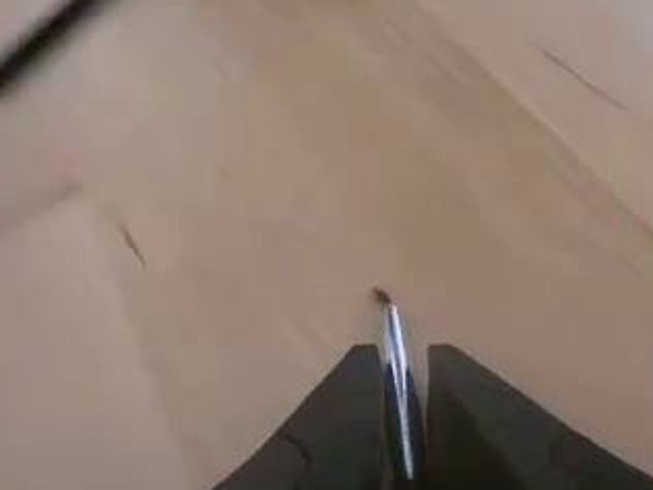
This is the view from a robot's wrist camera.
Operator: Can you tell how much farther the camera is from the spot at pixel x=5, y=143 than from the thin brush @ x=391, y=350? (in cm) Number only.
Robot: 4.4
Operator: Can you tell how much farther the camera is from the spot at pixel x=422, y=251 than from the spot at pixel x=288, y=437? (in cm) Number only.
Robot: 4.2
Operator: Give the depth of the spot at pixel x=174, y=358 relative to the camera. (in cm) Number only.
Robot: 11.2
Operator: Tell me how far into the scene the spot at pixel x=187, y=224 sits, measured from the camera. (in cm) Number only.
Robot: 12.7
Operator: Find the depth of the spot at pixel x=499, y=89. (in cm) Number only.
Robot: 13.1
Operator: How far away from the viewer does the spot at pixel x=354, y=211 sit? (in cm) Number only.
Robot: 12.1
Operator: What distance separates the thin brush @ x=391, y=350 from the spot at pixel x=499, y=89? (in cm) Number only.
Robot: 5.8
